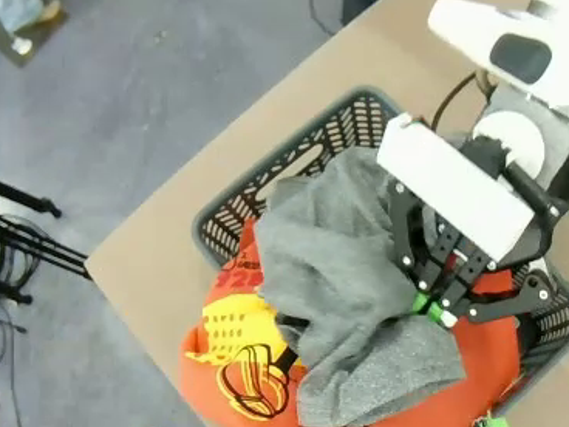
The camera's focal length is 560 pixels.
Estimate how far from the lens the point at (x=385, y=392) is. 0.34 m
quick q: the point at (x=172, y=398) under 2.4 m from the cam? Return a boolean. true
What's the camera depth reading for the point at (x=197, y=36)? 1.85 m
what is distance of the point at (x=102, y=234) to the camera 1.68 m
The point at (x=234, y=14) is how far from the camera? 1.85 m
